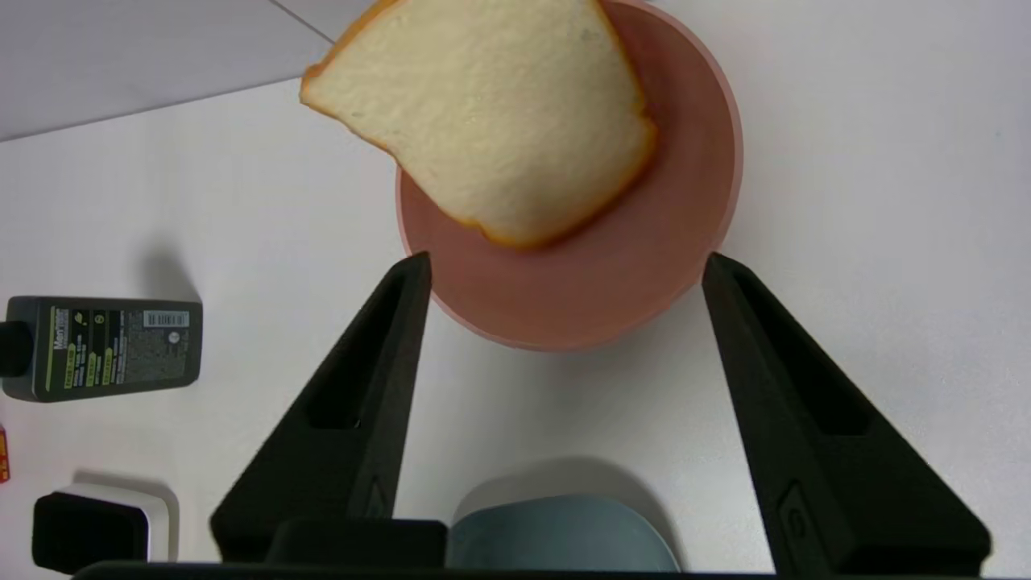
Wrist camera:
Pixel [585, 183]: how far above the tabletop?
approximately 4.5 cm

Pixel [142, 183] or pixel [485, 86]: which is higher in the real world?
pixel [485, 86]

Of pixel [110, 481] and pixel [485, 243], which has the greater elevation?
pixel [485, 243]

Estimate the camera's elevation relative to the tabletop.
approximately 28.1 cm

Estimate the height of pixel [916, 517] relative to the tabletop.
approximately 19.9 cm

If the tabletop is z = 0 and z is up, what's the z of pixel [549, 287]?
approximately 3.9 cm

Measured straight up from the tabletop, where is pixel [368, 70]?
approximately 12.2 cm

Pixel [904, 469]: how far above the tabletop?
approximately 19.3 cm

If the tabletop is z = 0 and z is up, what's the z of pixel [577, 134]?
approximately 6.3 cm

